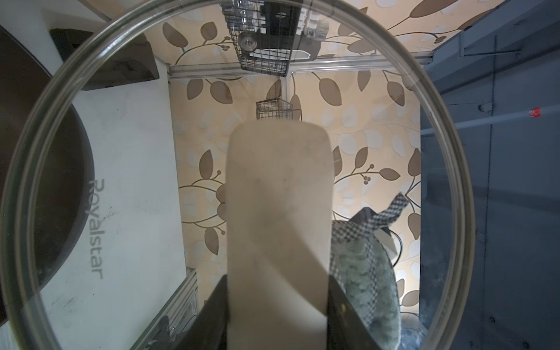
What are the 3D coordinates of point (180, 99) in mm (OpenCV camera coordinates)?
(-385, -270, 757)

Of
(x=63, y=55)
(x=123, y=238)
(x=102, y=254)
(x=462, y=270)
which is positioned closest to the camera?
(x=462, y=270)

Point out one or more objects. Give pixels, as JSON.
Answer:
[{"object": "cloth", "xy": [363, 272]}]

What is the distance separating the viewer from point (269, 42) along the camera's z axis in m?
0.288

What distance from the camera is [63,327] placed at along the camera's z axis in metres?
0.325

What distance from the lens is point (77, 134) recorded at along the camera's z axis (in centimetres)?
28.4

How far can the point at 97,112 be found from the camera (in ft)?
1.324

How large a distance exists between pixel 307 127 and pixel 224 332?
3.24 inches

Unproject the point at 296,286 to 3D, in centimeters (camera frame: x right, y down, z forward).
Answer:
(0.7, 4.1, 7.7)

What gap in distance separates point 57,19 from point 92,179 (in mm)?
280

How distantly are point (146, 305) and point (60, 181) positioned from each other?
16.18 inches

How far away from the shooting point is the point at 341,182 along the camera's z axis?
0.768 m

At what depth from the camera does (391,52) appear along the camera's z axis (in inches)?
5.47

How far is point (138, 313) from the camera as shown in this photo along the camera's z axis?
1.607 feet

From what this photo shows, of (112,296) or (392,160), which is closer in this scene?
(112,296)

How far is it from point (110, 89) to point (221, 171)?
408 millimetres

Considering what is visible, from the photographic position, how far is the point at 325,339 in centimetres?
7.9

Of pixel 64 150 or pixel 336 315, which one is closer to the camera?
pixel 336 315
